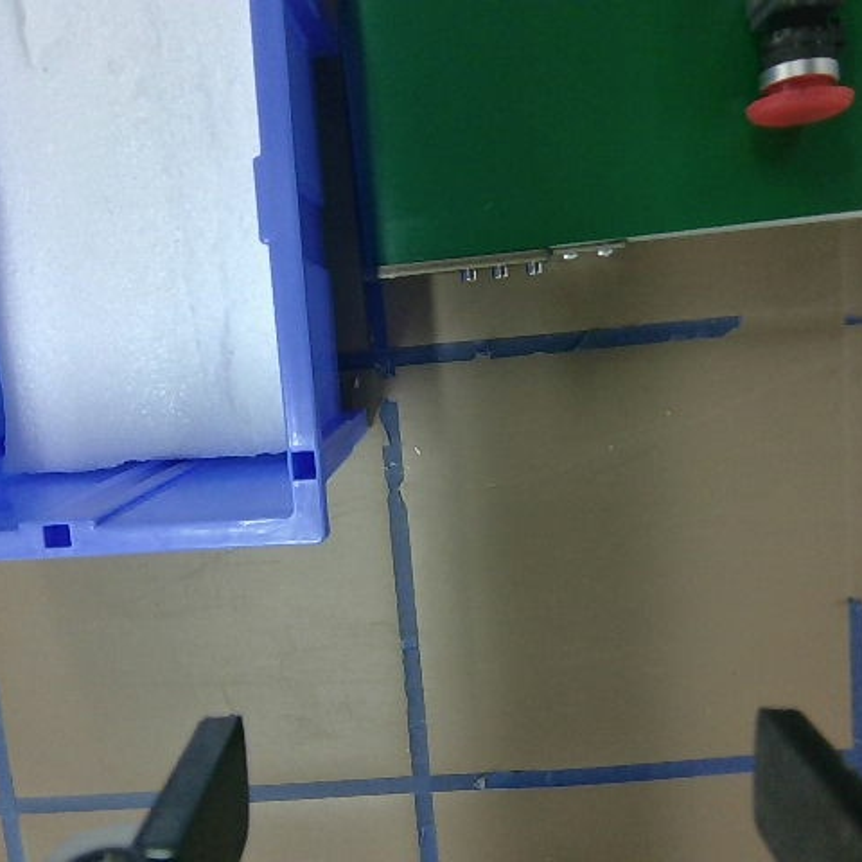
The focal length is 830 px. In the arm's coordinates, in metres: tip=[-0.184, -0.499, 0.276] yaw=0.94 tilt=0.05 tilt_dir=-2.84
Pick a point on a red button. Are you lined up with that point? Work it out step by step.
Red button: pixel (801, 105)
Going straight down, the gripper lands at: (476, 496)
Error right in the picture ≈ 0.130 m
Error up in the picture ≈ 0.171 m
Picture right, in the arm's axes = (cos(yaw), sin(yaw)) = (cos(0.94), sin(0.94)) = (0.590, 0.808)
Picture up, in the arm's axes = (-sin(yaw), cos(yaw)) = (-0.808, 0.590)
Move = error right * picture right + error up * picture up = 0.130 * (0.590, 0.808) + 0.171 * (-0.808, 0.590) = (-0.061, 0.206) m
New position = tip + move = (-0.184, -0.499) + (-0.061, 0.206) = (-0.245, -0.293) m
Distance to move = sqrt((-0.061)^2 + 0.206^2) = 0.215 m
Lined up (within 0.02 m)? 0.215 >= 0.02, so no
